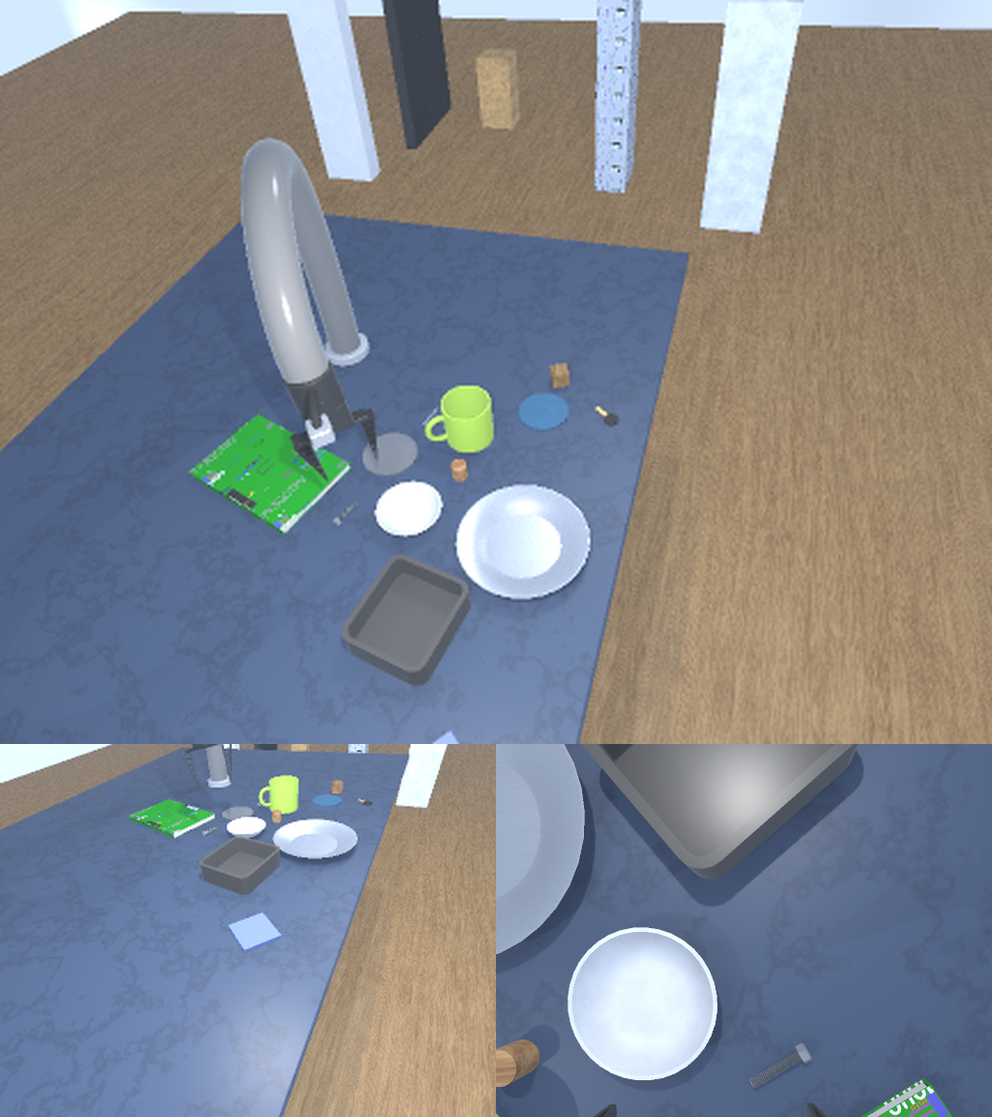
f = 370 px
**Question:** Tell me the distance between the camera and pixel (578, 868).
**Answer:** 29.0cm.

**Question:** What is the depth value of the plate at pixel (499, 830)?
**Answer:** 29.0cm.

**Question:** Give me the direct distance from the tray at pixel (720, 773) to the bolt at pixel (782, 1066).
**Answer:** 21.9cm.

**Question:** If I'm looking through this camera, how far away is the bolt at pixel (782, 1066)?
**Answer:** 26.7cm.

**Question:** From the camera, how far is the bowl at pixel (642, 1003)?
**Answer:** 28.0cm.

**Question:** What is the depth value of the tray at pixel (720, 773)?
**Answer:** 28.1cm.

